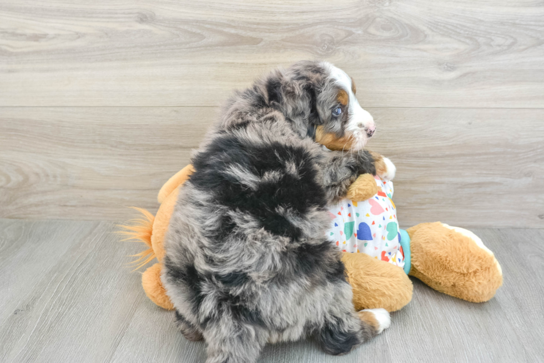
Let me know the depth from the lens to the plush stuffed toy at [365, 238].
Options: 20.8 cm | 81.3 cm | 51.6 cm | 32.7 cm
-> 51.6 cm
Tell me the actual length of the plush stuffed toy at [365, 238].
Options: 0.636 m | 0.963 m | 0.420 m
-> 0.420 m
